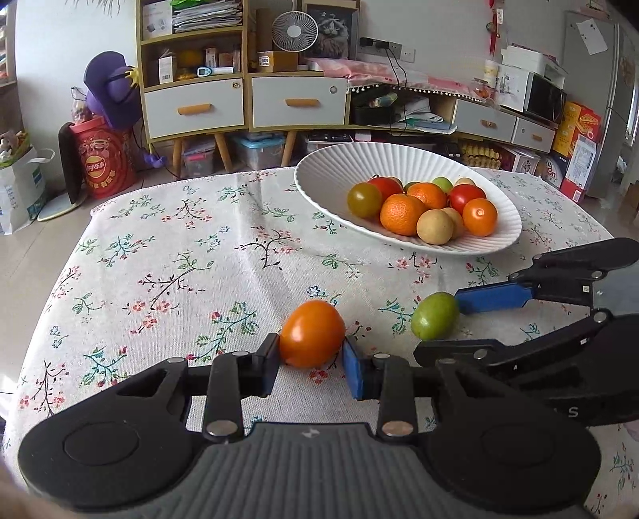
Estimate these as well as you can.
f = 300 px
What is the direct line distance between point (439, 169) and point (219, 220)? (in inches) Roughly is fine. 9 inches
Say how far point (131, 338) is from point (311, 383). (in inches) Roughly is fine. 5 inches
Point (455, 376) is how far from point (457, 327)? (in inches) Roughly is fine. 4 inches
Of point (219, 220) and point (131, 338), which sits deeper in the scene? point (219, 220)
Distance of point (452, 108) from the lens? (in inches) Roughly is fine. 43 inches
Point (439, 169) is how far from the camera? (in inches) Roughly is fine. 12 inches
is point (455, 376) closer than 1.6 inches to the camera no
